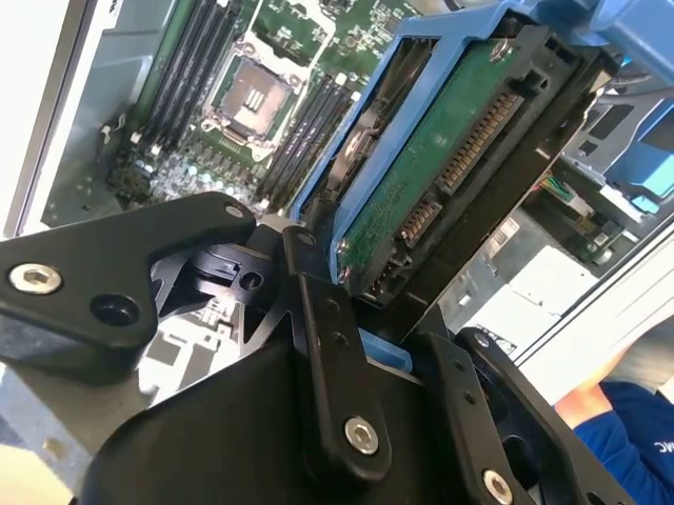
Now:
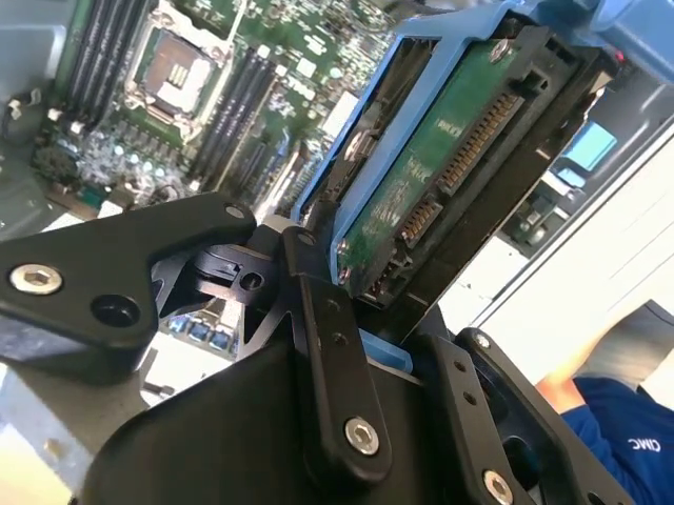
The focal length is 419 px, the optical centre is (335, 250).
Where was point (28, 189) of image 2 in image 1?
[114, 209]
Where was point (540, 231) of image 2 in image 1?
[608, 253]
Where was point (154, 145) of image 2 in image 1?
[226, 165]
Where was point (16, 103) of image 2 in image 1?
[107, 129]
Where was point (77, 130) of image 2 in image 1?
[156, 152]
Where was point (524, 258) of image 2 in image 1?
[595, 278]
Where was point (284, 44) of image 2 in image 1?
[358, 71]
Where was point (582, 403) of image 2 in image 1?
[610, 408]
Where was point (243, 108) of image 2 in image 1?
[314, 131]
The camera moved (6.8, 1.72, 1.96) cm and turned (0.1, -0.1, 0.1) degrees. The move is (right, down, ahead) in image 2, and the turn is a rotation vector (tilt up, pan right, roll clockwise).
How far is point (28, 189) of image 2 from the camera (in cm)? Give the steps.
Same point in image 1: (114, 209)
Lens distortion: small
Corrected for the turn = (114, 209) rotated by (-0.1, 0.1, -0.1) degrees = (115, 210)
Shift in x = 115 - 28 = 87 px
Pixels from centre = 115 - 335 = -220 px
Depth = (focal length * move right - pixels from centre * move ahead) / shift = (419 * 6.8 - (-220) * 1.96) / 87 = (2849.2 - (-431.2)) / 87 = 3280.4 / 87 = 37.7 cm
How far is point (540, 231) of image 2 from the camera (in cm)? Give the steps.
Same point in image 1: (608, 253)
Lens distortion: small
Corrected for the turn = (608, 253) rotated by (-0.1, 0.1, -0.1) degrees = (609, 253)
Shift in x = 609 - 540 = 69 px
Pixels from centre = 609 - 335 = 274 px
Depth = (focal length * move right - pixels from centre * move ahead) / shift = (419 * 6.8 - 274 * 1.96) / 69 = (2849.2 - 537.04) / 69 = 2312.16 / 69 = 33.5 cm
